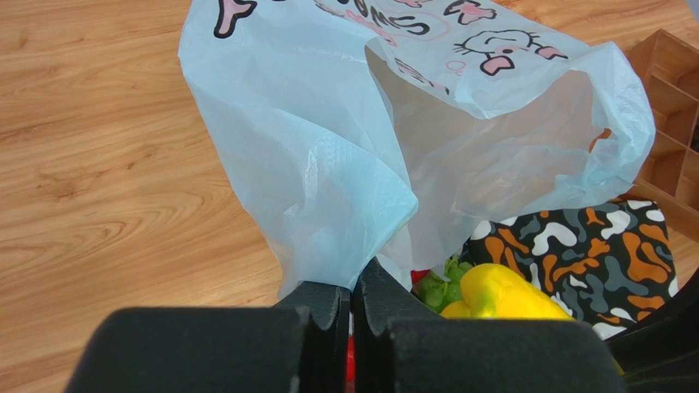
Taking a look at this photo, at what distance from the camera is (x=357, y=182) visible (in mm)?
103

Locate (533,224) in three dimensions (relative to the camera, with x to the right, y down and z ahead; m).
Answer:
(0.221, 0.030, 0.434)

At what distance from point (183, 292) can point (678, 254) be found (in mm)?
653

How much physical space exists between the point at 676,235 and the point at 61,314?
77.5cm

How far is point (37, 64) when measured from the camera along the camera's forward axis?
0.41 m

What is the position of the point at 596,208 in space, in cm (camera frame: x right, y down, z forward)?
(31.7, 1.2, 46.1)

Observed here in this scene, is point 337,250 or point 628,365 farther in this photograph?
point 628,365

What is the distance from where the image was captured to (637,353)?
0.25 metres

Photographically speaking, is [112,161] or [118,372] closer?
[118,372]

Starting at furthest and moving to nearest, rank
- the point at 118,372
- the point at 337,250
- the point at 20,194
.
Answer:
the point at 20,194 → the point at 337,250 → the point at 118,372

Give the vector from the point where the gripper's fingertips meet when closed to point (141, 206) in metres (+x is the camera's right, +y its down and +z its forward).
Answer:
(-0.236, -0.012, 0.243)

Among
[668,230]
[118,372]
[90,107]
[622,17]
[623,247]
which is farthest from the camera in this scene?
[622,17]

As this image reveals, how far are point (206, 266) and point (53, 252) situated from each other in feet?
0.51

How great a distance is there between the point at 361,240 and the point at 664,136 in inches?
22.84

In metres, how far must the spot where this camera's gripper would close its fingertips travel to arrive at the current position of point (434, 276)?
0.24

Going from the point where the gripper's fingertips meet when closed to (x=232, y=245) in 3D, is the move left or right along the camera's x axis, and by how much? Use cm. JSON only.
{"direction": "left", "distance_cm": 13.7}

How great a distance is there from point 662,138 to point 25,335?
2.612 ft

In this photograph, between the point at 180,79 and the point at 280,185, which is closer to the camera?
the point at 280,185

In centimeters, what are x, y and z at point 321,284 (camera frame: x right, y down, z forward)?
(-0.9, 2.3, 9.6)

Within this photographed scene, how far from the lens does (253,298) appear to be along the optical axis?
1.277ft

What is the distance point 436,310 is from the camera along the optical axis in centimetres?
36.1

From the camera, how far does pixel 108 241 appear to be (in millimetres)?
378

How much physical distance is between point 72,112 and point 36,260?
6.64 inches

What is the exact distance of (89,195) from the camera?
15.16 inches

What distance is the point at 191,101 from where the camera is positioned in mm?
429

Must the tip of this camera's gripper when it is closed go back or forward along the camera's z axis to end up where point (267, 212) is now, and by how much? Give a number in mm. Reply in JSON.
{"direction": "back", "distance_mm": 37}

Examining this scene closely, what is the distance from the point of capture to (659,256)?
0.45 m
